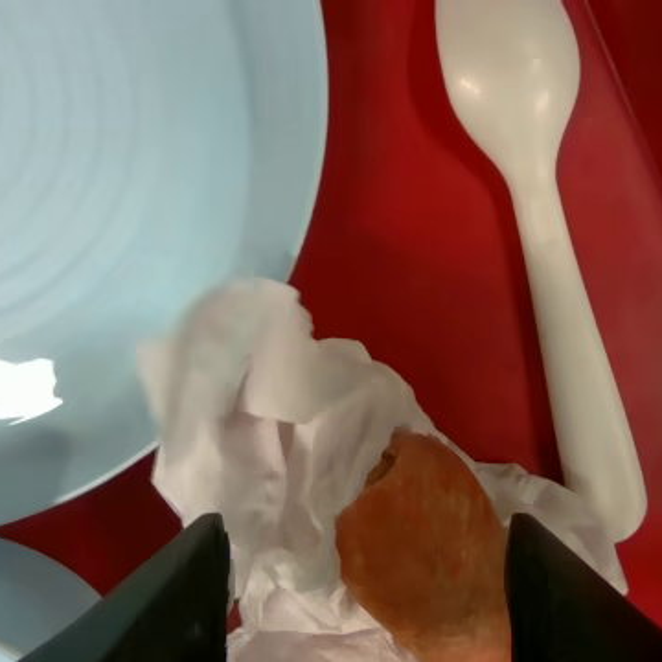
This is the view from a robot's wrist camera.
hmm, the white spoon... left of my hand or right? Right, as far as I can tell.
In gripper-forward terms, how far away is the white tissue from the tips? About 23 mm along the axis.
Does the robot need to move its hand up or down, as its camera sees things, to point at the white tissue? Up in the wrist-cam view.
Tell me which way, left or right, the TCP should go for the light blue plate at (54, 149). Hmm, left.
How far in front of the tool tip does the light blue plate at (54, 149) sit along the tool axis, ignoring sideways offset? 65 mm forward.
The white tissue left of the gripper? yes
